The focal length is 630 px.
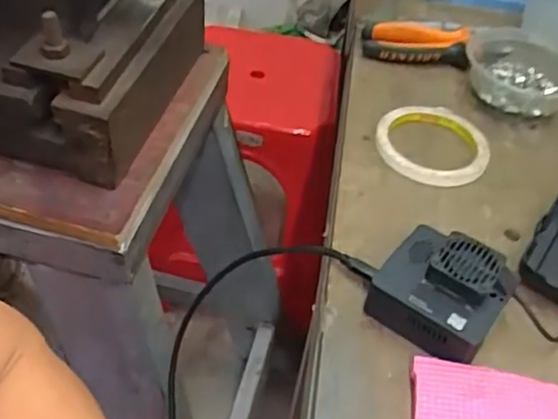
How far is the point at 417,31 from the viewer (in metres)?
0.65

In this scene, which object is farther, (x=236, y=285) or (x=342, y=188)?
(x=236, y=285)

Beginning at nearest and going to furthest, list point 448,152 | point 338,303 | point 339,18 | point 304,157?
point 338,303 → point 448,152 → point 304,157 → point 339,18

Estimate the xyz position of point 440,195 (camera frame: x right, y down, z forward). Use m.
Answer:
(0.131, -0.011, 0.515)

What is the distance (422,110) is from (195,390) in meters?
0.67

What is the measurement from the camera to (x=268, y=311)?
102.3 centimetres

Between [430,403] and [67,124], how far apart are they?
0.34 m

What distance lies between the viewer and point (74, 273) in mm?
553

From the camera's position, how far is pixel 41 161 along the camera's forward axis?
535mm

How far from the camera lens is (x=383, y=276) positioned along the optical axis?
0.42 metres

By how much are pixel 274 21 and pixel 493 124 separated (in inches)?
46.08

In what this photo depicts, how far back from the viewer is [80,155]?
51.9 centimetres

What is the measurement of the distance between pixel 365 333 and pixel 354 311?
0.02 meters

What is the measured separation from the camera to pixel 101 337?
1.966ft

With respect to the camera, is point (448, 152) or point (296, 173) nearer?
point (448, 152)

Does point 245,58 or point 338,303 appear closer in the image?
point 338,303

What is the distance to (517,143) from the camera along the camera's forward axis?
57.1 centimetres

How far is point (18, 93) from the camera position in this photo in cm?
49.2

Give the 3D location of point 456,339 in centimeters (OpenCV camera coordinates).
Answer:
(11.0, 8.0, 39.3)

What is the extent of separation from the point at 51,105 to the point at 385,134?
0.901 feet

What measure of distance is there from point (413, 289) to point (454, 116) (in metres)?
0.22

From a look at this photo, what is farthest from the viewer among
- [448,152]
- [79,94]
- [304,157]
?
[304,157]

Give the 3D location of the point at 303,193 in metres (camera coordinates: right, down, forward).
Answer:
(0.039, -0.026, 1.007)
